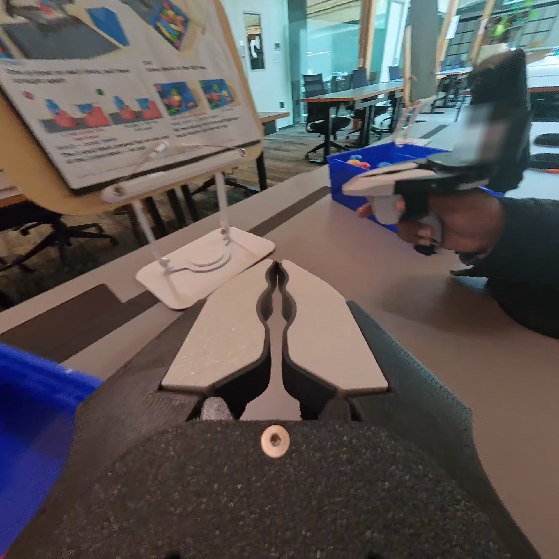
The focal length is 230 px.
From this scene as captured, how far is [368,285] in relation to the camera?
359 mm

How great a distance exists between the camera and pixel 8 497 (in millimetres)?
197

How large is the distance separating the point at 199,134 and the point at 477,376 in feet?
1.484

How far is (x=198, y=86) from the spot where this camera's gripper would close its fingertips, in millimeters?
340

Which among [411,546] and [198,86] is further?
[198,86]

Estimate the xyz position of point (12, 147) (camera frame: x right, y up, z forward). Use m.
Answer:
(-0.257, 0.127, 0.226)

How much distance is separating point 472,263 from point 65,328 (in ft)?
1.886

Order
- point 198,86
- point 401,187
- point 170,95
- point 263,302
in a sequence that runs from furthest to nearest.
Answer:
point 198,86 > point 170,95 > point 401,187 > point 263,302

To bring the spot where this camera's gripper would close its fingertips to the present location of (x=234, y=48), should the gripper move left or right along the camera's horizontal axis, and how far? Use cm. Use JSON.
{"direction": "left", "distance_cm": 6.7}

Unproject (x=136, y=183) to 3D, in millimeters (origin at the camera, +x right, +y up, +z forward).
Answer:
(-171, 114, 280)

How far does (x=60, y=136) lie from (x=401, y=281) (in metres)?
0.455

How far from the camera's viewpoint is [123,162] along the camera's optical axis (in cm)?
28.2

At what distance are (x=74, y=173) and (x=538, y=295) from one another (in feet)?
1.826

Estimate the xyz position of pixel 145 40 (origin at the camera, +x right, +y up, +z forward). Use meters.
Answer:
(-0.163, 0.289, 0.284)

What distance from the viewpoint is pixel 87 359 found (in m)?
0.299

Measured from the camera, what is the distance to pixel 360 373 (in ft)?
0.221

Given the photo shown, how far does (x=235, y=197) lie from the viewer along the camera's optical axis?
261.5 cm

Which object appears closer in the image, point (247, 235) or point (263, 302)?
point (263, 302)

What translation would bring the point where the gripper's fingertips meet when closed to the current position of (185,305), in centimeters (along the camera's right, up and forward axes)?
(-14.1, -4.8, 21.0)

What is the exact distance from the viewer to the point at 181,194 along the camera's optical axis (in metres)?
2.918

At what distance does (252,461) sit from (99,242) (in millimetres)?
2620

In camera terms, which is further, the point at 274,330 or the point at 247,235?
the point at 247,235

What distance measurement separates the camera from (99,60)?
10.20 inches

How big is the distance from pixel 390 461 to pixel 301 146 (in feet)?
16.194

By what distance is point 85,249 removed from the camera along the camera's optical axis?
2013mm

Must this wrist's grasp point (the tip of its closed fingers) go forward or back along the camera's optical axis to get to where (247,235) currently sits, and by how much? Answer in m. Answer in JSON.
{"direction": "forward", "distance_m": 0.356}

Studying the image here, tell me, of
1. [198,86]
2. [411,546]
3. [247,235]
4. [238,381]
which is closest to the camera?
[411,546]
